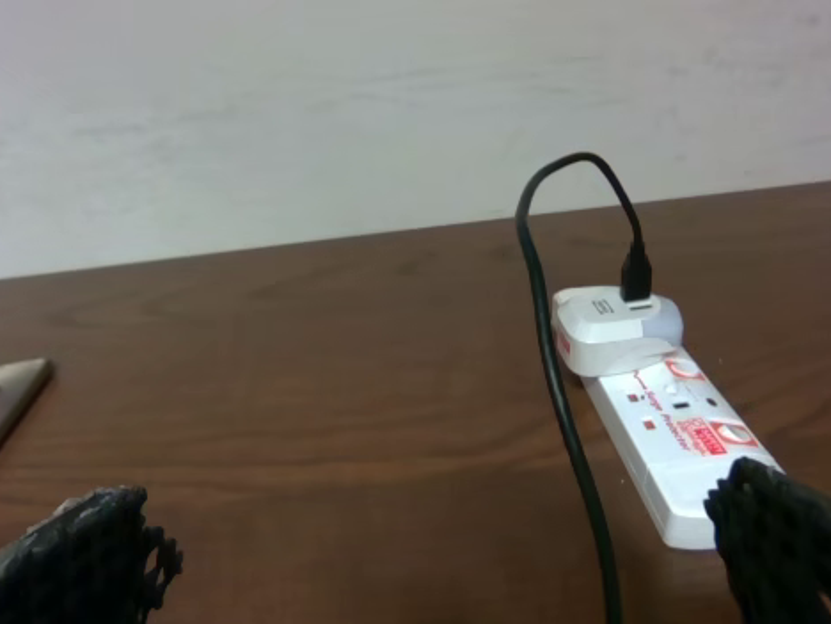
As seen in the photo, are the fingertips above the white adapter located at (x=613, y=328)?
no

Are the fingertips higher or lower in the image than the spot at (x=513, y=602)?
higher

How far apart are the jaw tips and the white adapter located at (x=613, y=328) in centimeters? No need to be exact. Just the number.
26

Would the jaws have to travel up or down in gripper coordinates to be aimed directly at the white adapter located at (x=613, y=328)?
down

